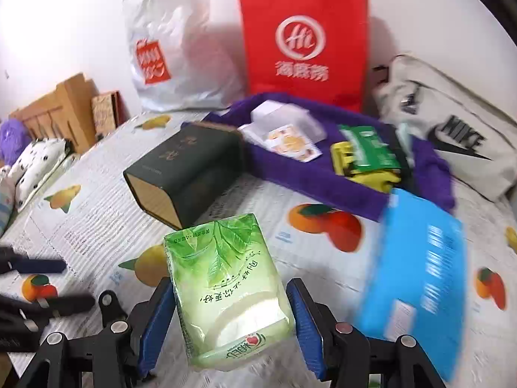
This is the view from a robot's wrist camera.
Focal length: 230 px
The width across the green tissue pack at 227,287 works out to 5.1 cm.
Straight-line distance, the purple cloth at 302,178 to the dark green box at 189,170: 12.3 cm.
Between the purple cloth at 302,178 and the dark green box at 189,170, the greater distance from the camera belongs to the purple cloth.
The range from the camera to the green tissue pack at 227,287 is 10.6 cm.
